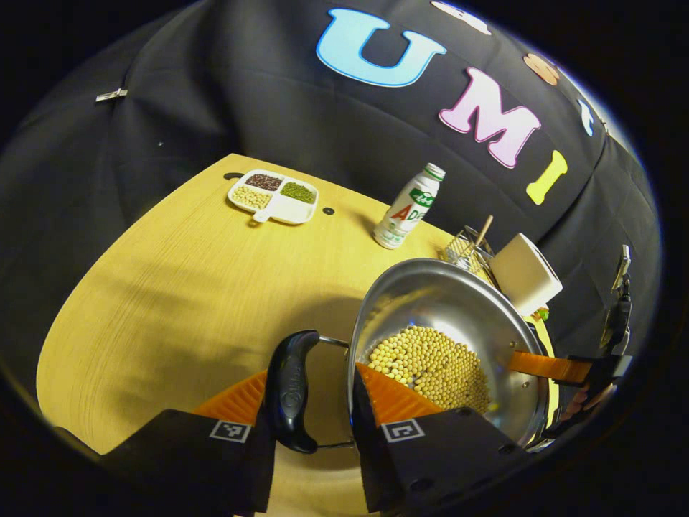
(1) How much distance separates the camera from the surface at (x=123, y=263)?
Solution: In this image, the depth of the surface at (x=123, y=263) is roughly 7.4 inches.
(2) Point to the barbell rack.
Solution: This photo doesn't show any barbell rack.
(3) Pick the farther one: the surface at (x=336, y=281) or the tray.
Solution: Of the surface at (x=336, y=281) and the tray, the more distant from the viewpoint is the tray.
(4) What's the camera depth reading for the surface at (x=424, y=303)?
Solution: Relative to the camera, the surface at (x=424, y=303) sits at a depth of 9.7 inches.
